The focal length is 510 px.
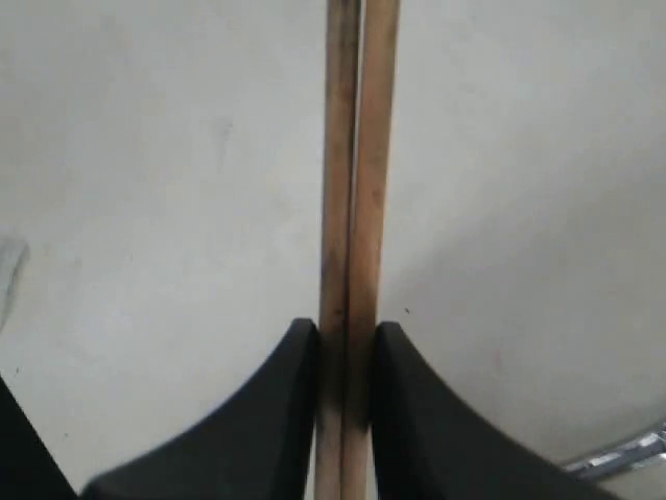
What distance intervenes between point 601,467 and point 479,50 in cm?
18.8

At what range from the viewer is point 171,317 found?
255 millimetres

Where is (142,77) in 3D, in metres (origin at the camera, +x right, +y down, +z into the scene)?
(-0.091, -0.082, 0.243)

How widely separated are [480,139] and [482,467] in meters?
0.179

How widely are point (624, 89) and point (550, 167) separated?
4.2 centimetres

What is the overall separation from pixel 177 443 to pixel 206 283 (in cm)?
18.5

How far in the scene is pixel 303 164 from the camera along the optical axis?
9.27 inches

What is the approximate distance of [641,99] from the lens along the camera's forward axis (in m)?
0.209

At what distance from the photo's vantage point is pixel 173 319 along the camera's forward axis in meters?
0.255

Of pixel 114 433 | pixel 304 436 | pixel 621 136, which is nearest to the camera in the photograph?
pixel 304 436

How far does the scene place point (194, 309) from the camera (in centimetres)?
25.3

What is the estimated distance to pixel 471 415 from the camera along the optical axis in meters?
0.080

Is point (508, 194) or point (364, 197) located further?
point (508, 194)

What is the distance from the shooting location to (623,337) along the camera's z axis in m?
0.222

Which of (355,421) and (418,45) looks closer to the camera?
(355,421)

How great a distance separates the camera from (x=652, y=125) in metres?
0.209

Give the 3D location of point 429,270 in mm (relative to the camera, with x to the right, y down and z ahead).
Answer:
(43, 9, 231)

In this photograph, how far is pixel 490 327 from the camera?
22.9 centimetres

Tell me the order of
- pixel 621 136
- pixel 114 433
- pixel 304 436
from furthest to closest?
1. pixel 114 433
2. pixel 621 136
3. pixel 304 436

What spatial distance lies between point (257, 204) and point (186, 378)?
0.309 ft

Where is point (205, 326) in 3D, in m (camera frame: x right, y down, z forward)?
(-0.062, 0.037, 0.253)

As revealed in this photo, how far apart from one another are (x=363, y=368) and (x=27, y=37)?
24.5 cm

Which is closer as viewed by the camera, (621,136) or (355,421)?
(355,421)
